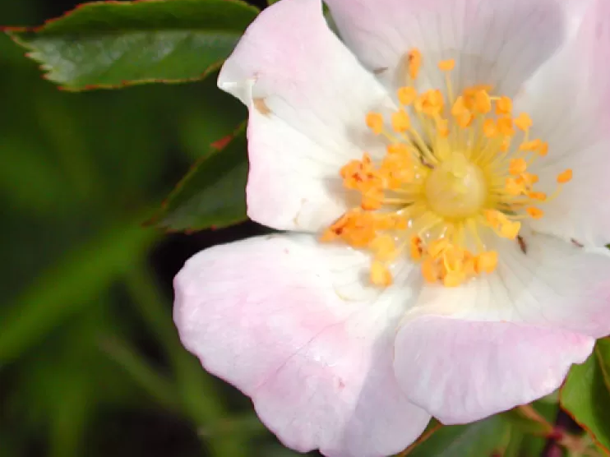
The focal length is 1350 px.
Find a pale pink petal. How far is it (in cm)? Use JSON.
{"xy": [521, 325], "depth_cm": 10.7}
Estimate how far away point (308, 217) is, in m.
0.120
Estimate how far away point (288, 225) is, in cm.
11.8
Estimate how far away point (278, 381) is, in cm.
10.8
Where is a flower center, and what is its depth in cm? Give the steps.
Position in the image: (444, 182)
Edge pixels: (371, 280), (511, 103)
Size in the image = √((511 - 371)² + (280 - 103)²) = 226 px
Actual size ≈ 2.2 cm
Depth = focal length · actual size / size in the image = 1350 · 2.2 / 226 = 13.1 cm
